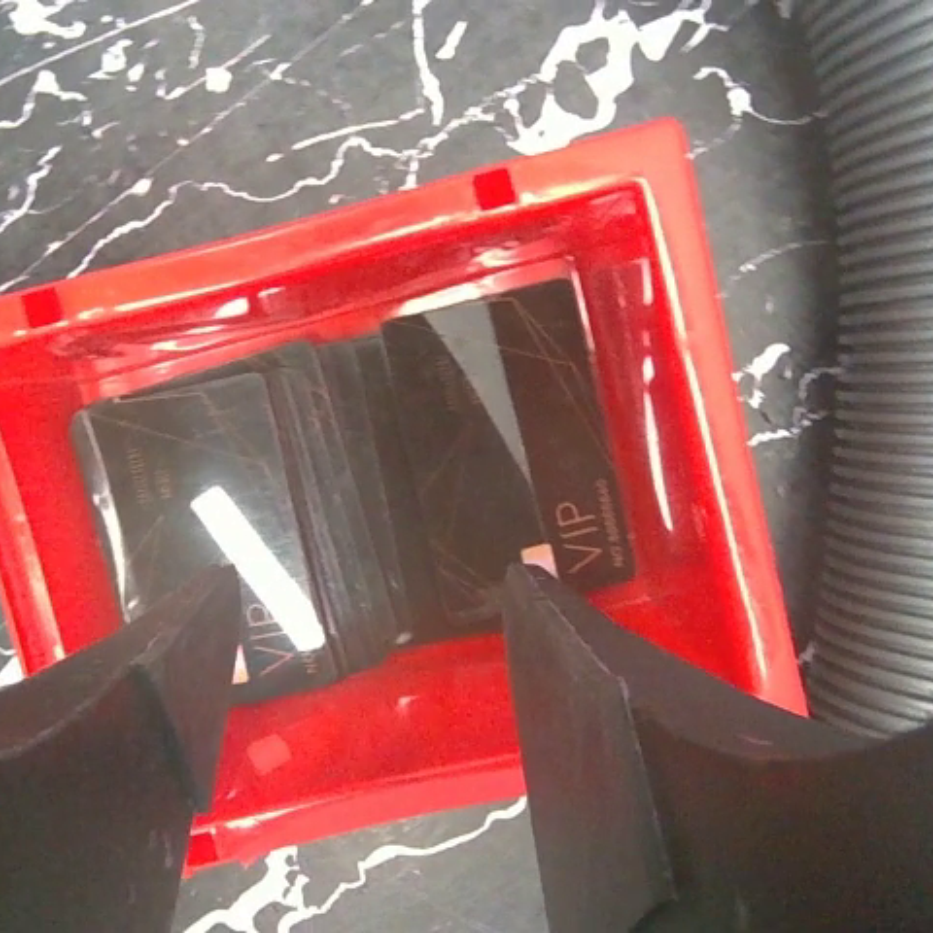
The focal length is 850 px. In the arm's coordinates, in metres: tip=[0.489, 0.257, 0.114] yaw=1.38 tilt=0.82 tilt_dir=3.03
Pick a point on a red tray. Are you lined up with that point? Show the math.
Red tray: at (376, 749)
Spot straight below the gripper: (394, 528)
Error right in the image ~ -0.001 m
Error up in the image ~ -0.042 m
Image right, in the arm's axes = (cos(yaw), sin(yaw)) = (cos(1.38), sin(1.38)) = (0.190, 0.982)
Image up, in the arm's axes = (-sin(yaw), cos(yaw)) = (-0.982, 0.190)
Move = error right * image right + error up * image up = -0.001 * (0.190, 0.982) + (-0.042) * (-0.982, 0.190) = (0.041, -0.009) m
Goal = tip + move = (0.489, 0.257) + (0.041, -0.009) = (0.530, 0.248) m
Length of the move = sqrt(0.041**2 + (-0.009)**2) = 0.042 m
Lined up (within 0.02 m)? 0.042 >= 0.02, so no
